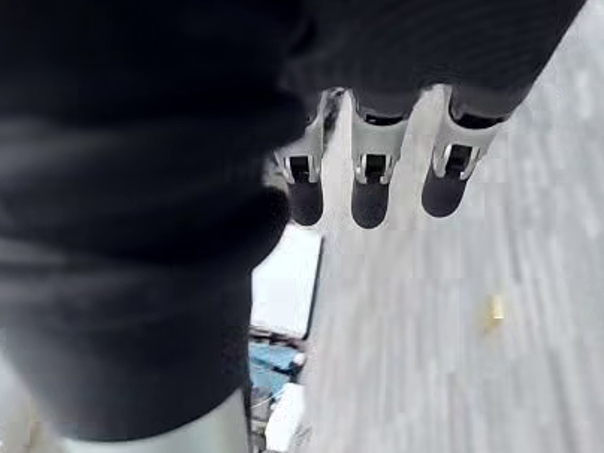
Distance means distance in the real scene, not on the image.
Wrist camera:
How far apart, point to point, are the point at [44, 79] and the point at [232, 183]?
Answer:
2.3 cm
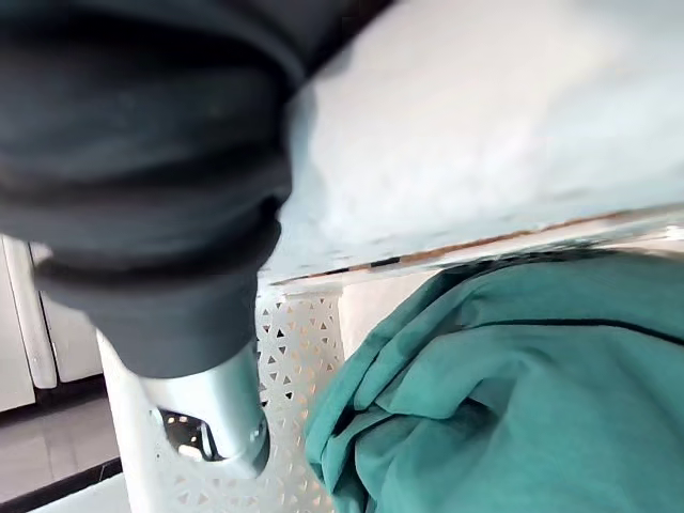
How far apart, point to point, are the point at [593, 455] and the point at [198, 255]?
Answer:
13.0 cm
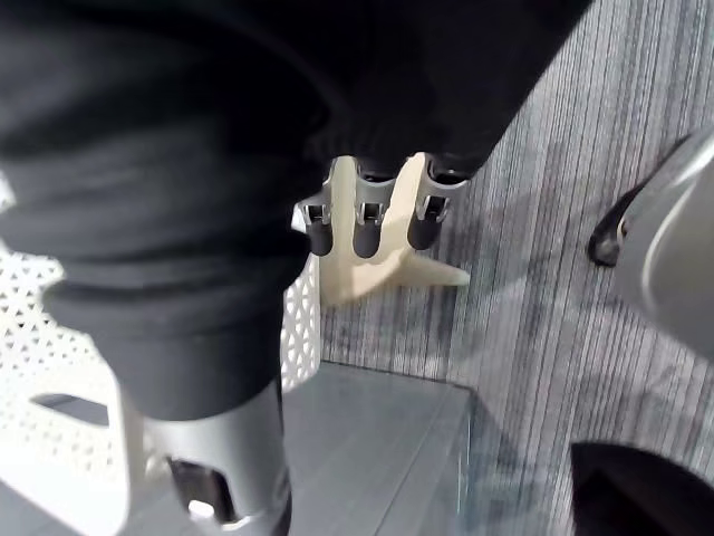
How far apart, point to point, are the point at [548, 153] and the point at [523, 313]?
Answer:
23.8 cm
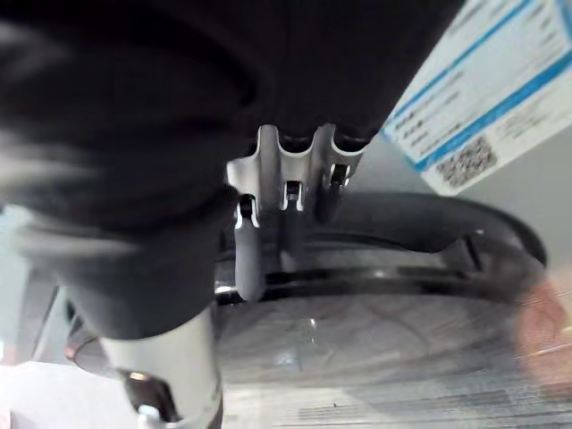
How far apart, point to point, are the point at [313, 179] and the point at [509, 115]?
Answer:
10.2 cm
